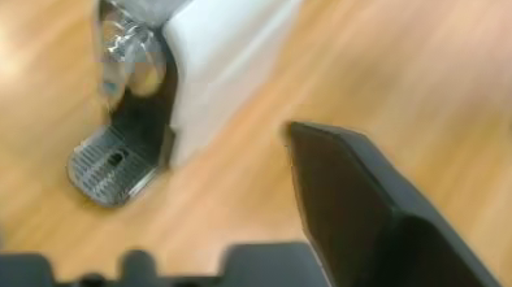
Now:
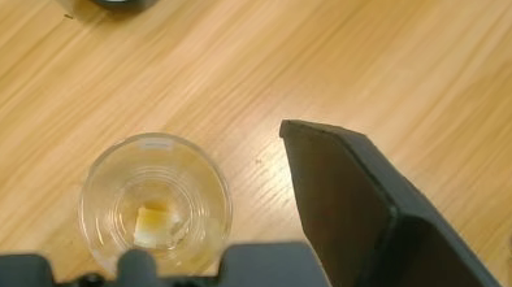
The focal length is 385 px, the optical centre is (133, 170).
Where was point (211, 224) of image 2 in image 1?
out of view
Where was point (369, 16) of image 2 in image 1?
[270, 207]
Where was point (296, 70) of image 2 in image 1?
[227, 244]
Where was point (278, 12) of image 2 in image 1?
[213, 205]
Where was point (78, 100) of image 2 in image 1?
[82, 268]
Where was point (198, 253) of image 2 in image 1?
out of view
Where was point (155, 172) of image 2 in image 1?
out of view
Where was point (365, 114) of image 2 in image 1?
hidden
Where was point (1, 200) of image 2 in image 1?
out of view
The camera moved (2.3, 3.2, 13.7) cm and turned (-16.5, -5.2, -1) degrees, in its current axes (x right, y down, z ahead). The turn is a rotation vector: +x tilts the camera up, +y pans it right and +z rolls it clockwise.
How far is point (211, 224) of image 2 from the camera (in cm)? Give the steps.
Match in image 1: out of view, so can't triangulate
Estimated depth ~ 25.7 cm
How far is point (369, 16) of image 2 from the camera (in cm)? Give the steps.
Match in image 1: (270, 207)
Lens distortion: small
Corrected for the turn = (270, 207) rotated by (16.5, 5.2, 1) degrees = (313, 97)
Parallax in y = 97 - 16 = 81 px
Pixels from centre = 97 - 170 = -73 px
Depth = (focal length * move down - pixels from centre * move ahead) / parallax = (385 * 3.2 - (-73) * 13.7) / 81 = (1232 - (-1000.1)) / 81 = 2232.1 / 81 = 27.6 cm
